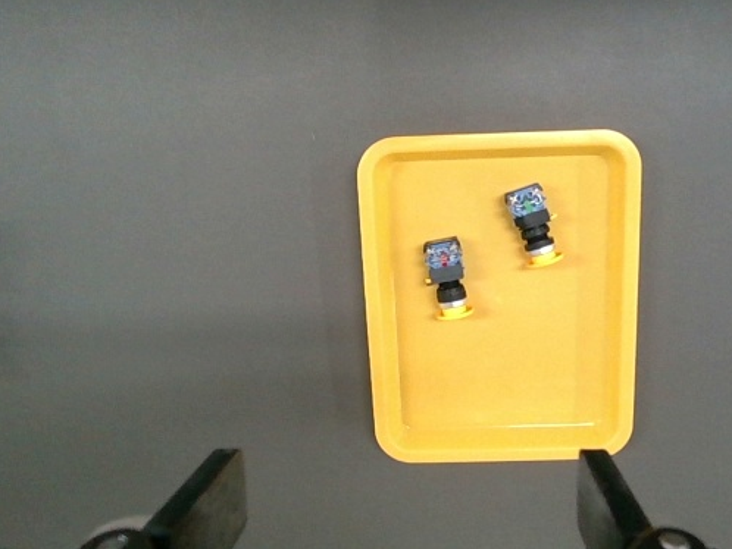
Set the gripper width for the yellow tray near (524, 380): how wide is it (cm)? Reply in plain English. The breadth of the yellow tray near (524, 380) is about 26.1cm.
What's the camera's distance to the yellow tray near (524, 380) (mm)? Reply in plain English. The range from the camera to the yellow tray near (524, 380) is 600mm.
